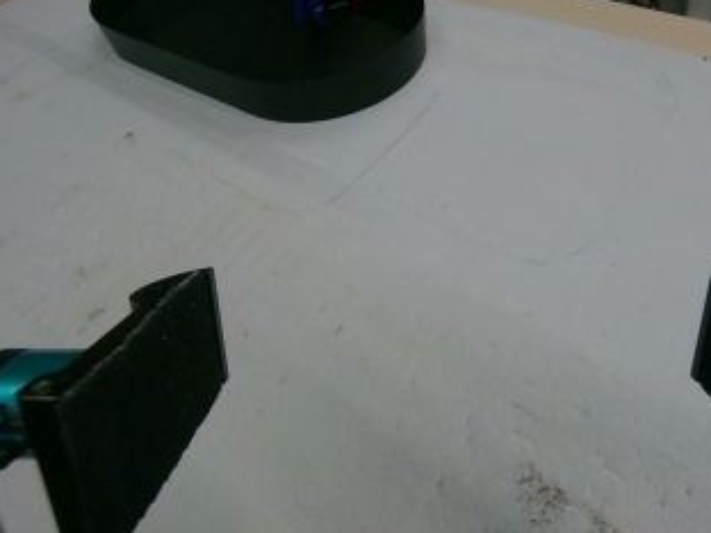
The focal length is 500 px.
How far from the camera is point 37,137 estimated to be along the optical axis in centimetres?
37.0

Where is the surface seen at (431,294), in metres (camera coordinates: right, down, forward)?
(0.037, 0.013, 0.232)

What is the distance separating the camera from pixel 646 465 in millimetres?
172

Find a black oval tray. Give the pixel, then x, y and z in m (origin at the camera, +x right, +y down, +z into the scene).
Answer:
(265, 89), at (-0.055, -0.109, 0.313)

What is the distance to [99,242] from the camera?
29.5cm

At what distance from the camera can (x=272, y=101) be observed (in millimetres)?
318

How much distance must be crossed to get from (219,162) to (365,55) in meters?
0.13

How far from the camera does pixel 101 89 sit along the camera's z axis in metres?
0.40

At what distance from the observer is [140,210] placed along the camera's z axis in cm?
30.4

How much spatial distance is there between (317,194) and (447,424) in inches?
5.86

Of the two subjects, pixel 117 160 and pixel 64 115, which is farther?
pixel 64 115

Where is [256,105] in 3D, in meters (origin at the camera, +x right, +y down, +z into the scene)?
(-0.063, -0.104, 0.329)

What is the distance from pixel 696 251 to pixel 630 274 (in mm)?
35

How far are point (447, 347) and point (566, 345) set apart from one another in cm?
5.1

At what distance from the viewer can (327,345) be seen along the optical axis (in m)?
0.23

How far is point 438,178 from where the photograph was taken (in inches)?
10.85

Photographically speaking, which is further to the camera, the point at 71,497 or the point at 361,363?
the point at 361,363

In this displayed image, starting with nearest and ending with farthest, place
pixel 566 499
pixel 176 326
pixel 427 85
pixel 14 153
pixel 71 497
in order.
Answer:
pixel 71 497
pixel 176 326
pixel 566 499
pixel 427 85
pixel 14 153
